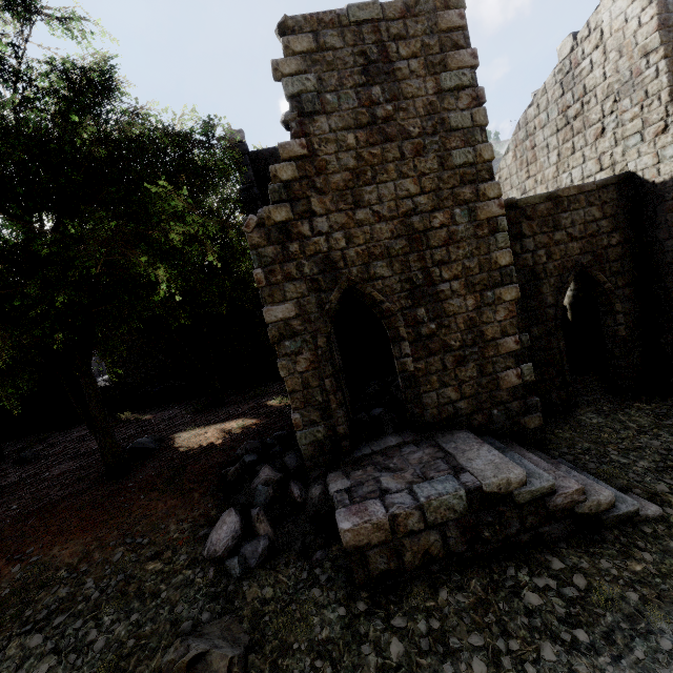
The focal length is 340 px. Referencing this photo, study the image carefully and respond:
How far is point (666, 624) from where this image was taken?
4754 mm

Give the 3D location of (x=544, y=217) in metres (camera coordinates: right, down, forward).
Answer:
(5.80, -3.33, 9.39)

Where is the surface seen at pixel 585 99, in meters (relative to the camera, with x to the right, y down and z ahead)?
(7.84, -7.48, 10.61)

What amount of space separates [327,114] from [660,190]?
29.7 ft

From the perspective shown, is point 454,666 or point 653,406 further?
point 653,406

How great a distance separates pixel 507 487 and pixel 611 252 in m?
8.05

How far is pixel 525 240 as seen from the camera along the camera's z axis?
9375 mm

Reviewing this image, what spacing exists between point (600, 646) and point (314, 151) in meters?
9.69

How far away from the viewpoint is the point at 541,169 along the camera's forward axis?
1306cm

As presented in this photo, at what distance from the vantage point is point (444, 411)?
824cm

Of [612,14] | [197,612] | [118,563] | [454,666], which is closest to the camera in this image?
[454,666]

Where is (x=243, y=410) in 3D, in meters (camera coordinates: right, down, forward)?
(-4.04, 3.22, 14.61)

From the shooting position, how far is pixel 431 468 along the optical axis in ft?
22.4

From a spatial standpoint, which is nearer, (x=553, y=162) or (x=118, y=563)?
(x=118, y=563)

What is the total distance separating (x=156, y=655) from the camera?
5270 mm

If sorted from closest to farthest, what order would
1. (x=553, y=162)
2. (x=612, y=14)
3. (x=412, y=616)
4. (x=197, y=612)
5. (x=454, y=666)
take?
(x=454, y=666) → (x=412, y=616) → (x=197, y=612) → (x=612, y=14) → (x=553, y=162)

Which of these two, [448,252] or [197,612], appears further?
[448,252]

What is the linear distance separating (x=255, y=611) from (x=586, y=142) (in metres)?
15.5

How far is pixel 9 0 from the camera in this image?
6754mm

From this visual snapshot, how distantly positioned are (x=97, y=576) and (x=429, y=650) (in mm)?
6371

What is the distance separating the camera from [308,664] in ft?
16.1

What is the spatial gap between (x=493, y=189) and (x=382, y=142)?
9.32 feet

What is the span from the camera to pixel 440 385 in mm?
8180
